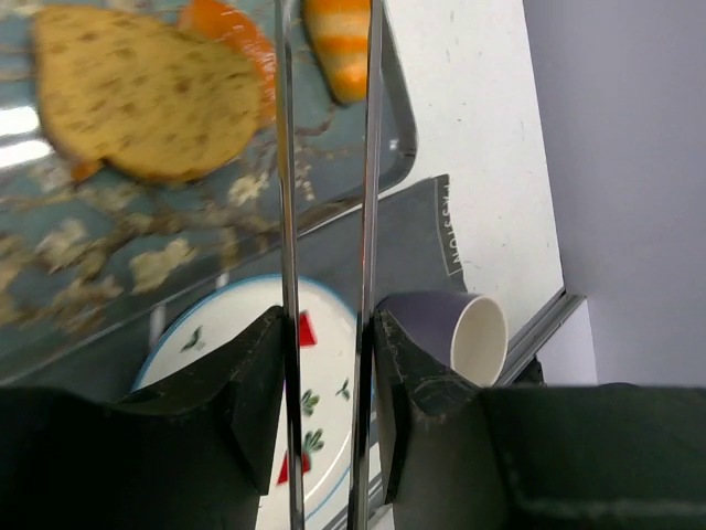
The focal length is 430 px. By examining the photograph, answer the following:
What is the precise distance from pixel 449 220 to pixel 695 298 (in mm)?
445

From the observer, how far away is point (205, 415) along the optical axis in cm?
6.8

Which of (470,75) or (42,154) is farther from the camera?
(470,75)

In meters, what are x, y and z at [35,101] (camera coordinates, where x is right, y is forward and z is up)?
(-0.167, 0.232, 0.091)

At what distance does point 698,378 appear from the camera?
2.200ft

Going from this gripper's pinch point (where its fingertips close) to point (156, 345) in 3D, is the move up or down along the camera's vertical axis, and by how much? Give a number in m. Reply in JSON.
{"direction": "down", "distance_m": 0.032}

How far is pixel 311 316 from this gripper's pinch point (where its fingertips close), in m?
0.209

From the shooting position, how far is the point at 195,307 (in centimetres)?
28.7

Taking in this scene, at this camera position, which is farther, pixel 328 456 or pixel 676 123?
pixel 676 123

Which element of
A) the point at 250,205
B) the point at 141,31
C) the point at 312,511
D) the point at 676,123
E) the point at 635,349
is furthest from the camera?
the point at 635,349

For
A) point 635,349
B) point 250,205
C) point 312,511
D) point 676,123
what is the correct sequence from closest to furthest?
1. point 250,205
2. point 312,511
3. point 676,123
4. point 635,349

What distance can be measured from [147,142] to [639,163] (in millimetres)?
645

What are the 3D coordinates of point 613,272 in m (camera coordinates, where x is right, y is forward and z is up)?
(0.434, 0.692, -0.005)

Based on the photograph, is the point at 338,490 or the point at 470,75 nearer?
the point at 338,490

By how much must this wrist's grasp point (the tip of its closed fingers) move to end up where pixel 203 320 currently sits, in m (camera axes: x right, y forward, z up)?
(-0.090, 0.144, -0.018)

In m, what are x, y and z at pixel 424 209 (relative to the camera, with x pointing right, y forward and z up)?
(0.080, 0.436, 0.060)

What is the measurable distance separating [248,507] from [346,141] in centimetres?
32.5

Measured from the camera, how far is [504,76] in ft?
1.778

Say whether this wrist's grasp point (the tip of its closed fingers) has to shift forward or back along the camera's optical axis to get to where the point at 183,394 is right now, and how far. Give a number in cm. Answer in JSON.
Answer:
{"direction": "back", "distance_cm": 7.4}

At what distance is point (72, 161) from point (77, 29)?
0.066m

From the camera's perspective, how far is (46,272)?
0.791ft

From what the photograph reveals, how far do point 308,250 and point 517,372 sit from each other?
1.319 feet

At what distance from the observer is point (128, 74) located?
0.737 feet

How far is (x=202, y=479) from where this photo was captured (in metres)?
0.067

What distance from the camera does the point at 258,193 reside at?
324mm

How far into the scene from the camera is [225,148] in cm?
25.0

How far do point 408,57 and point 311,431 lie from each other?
0.363 meters
